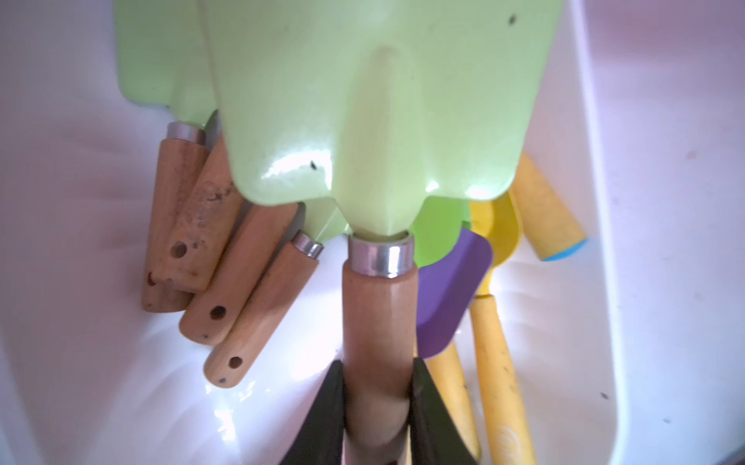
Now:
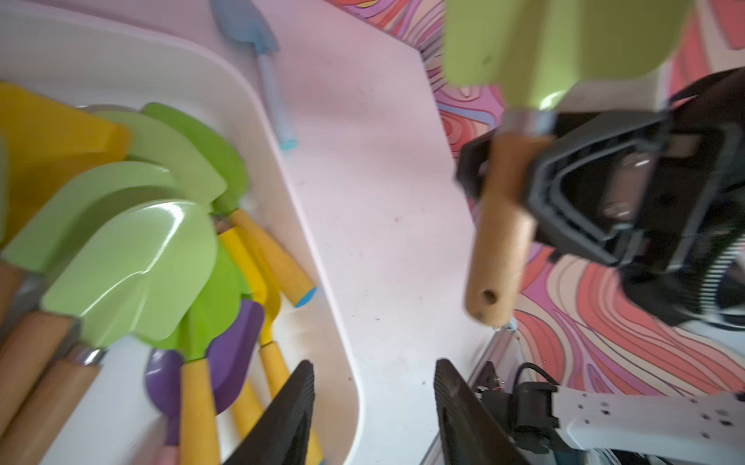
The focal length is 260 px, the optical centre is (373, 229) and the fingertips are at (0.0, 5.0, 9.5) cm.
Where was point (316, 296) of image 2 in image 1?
[581, 253]
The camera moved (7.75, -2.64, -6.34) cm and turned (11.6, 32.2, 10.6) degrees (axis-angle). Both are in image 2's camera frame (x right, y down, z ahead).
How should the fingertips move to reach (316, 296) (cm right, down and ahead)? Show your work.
Match in image 1: (581, 253)
Lens distortion: small
With the camera's turn undone = (581, 253) rotated by (-11.6, -32.2, -10.6) degrees = (410, 278)
Shift in x = 410 − 316 = 94 px
Pixels from centre = 410 − 373 = 37 px
Depth = (focal length × move right − pixels from centre × move ahead) ÷ shift = (260 × 7.75 − 37 × (-6.34)) ÷ 94 = (2015 − (-234.58)) ÷ 94 = 2249.58 ÷ 94 = 23.9 cm
Right of the camera ≈ -5.3 cm
Down from the camera ≈ 5.8 cm
Offset = (right, down, depth) − fingertips = (-5.3, 5.8, 23.9) − (0.0, 5.0, 9.5) = (-5.3, 0.8, 14.4) cm
Is that point where the fingertips would close? no
